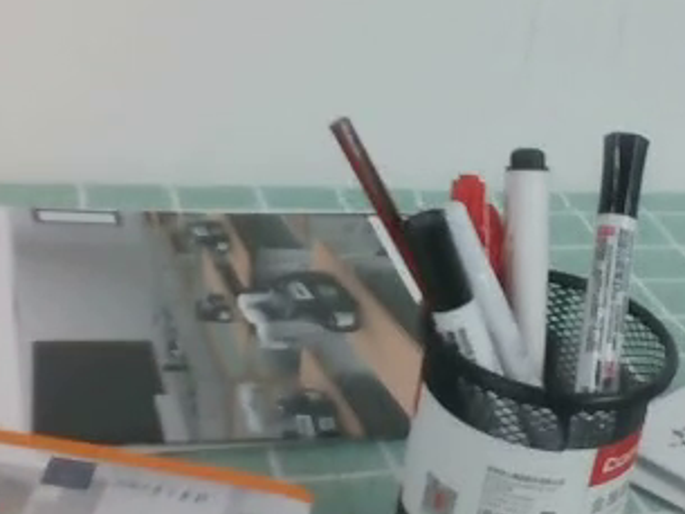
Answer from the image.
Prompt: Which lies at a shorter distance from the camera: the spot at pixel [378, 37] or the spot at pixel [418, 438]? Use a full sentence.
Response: Between the spot at pixel [378, 37] and the spot at pixel [418, 438], the lens is nearest to the spot at pixel [418, 438].

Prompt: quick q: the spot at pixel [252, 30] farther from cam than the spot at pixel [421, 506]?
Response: Yes

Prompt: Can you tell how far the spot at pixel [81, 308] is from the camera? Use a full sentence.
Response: From the lens, the spot at pixel [81, 308] is about 621mm away.

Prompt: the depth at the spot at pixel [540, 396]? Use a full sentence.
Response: The camera is separated from the spot at pixel [540, 396] by 427mm.

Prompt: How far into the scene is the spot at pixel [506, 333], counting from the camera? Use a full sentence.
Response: The estimated depth of the spot at pixel [506, 333] from the camera is 437mm.

